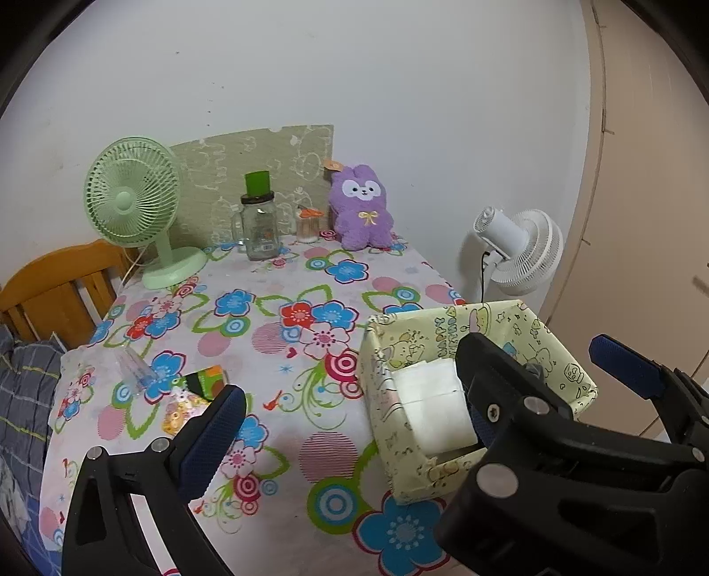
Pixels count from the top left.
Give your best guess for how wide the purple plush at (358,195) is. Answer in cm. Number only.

12.3

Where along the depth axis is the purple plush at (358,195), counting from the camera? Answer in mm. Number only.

571

